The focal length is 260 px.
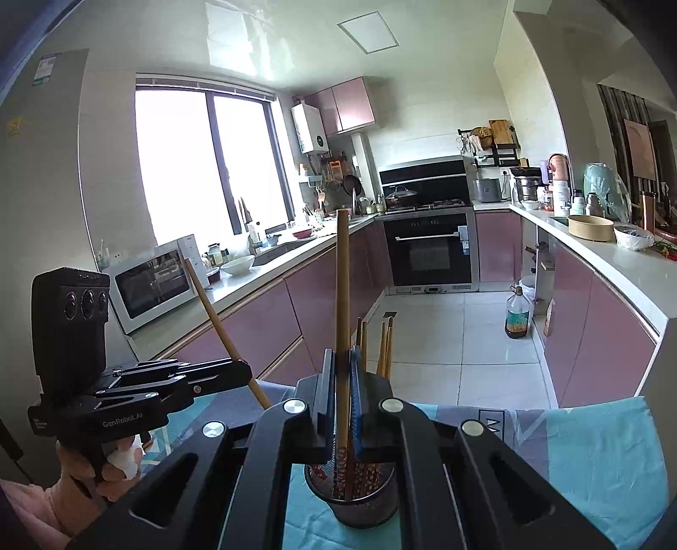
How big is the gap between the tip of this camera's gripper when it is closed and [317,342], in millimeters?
1313

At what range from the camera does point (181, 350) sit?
27.27 inches

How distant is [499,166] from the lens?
198.3 centimetres

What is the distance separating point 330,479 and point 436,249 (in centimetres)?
219.5

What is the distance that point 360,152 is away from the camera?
249.1 centimetres

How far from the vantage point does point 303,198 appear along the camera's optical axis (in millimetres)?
2271

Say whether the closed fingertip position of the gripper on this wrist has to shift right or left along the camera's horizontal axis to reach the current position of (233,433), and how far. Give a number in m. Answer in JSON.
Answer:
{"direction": "left", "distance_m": 0.035}

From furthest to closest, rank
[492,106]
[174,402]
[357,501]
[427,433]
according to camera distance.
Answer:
1. [492,106]
2. [357,501]
3. [174,402]
4. [427,433]

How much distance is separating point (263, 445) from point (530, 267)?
78.98 inches

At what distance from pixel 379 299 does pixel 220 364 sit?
2283mm

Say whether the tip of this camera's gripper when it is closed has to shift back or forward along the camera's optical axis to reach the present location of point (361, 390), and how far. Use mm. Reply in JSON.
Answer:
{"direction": "back", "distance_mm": 41}

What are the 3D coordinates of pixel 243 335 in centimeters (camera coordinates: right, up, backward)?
(-36.7, -15.8, -94.0)

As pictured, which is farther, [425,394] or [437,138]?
[437,138]

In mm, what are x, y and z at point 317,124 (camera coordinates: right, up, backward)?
(-233, 1705, -2214)

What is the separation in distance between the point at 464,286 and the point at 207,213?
216.1cm

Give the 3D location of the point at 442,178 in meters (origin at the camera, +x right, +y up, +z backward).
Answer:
(0.984, 1.114, -2.202)

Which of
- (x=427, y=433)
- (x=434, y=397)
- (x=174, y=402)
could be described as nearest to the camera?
(x=427, y=433)

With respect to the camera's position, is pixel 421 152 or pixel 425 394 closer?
pixel 425 394

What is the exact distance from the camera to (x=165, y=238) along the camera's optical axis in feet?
4.058

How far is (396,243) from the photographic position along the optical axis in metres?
2.284

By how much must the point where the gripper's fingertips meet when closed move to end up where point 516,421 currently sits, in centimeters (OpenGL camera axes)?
(23.7, -13.7, -13.4)

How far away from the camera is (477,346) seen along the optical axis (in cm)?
149.0

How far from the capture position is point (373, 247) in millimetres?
2338

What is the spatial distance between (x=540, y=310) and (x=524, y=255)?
475 mm

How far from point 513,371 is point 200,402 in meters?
1.480

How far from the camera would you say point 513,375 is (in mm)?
1162

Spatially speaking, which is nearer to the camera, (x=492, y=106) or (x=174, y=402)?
(x=174, y=402)
